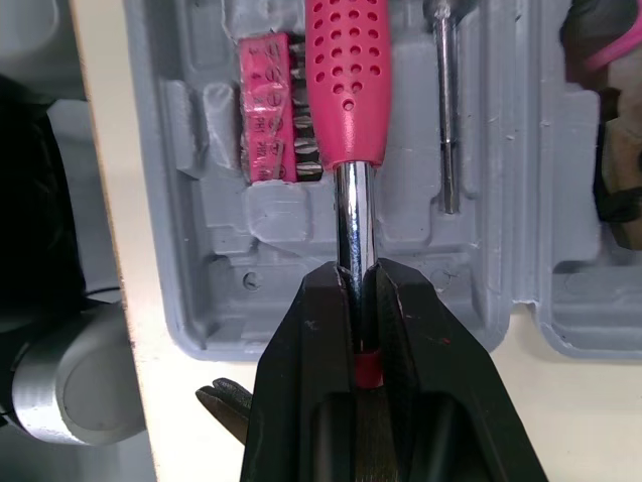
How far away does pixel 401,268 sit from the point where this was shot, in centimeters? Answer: About 9.0 cm from the camera.
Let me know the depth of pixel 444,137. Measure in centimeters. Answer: 12.4 cm from the camera.
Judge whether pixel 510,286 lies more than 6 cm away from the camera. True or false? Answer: True
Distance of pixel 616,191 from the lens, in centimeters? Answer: Somewhere near 11.7 cm.
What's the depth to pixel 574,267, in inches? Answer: Pixel 574,267 sits about 4.9 in away.
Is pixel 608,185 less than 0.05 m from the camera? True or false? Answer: False
